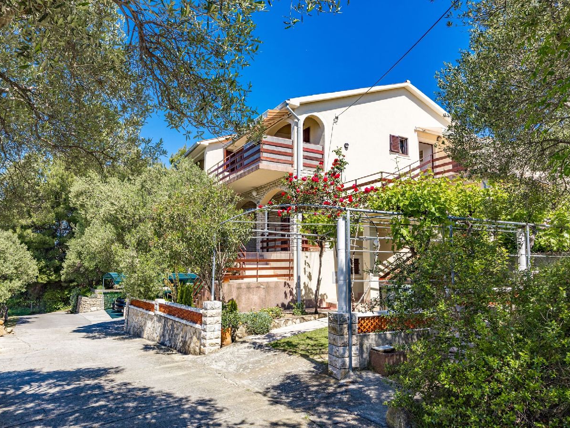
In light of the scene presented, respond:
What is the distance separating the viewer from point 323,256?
1677 cm

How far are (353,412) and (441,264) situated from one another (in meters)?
2.77

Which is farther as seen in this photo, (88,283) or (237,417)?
(88,283)

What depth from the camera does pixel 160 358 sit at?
35.8ft

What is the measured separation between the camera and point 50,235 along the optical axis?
106 feet

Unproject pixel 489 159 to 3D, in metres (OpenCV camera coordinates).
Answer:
(5.18, -1.37, 9.89)

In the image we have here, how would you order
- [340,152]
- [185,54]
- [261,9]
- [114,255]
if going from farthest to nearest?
[114,255], [340,152], [185,54], [261,9]

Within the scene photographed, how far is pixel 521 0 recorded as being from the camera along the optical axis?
7.02 m

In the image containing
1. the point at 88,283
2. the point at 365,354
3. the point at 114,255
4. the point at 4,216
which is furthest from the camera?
the point at 88,283

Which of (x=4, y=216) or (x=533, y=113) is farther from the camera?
(x=4, y=216)

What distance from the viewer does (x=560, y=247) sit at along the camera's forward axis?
39.7 ft

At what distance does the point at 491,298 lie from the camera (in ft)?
16.5

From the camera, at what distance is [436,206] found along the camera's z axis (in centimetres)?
834

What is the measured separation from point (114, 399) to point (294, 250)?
395 inches

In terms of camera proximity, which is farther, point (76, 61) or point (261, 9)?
point (76, 61)

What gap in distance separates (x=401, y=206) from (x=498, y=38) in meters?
4.60

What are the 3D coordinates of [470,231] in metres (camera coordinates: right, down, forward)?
(3.84, 0.36, 8.11)

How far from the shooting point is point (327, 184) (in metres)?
13.2

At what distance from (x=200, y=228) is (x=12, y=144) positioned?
5.12 meters

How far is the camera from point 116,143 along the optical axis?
27.7 feet

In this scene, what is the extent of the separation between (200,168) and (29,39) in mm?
22243

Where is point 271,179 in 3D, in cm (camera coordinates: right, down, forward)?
(-61, -161, 1812)

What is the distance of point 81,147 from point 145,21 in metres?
2.92
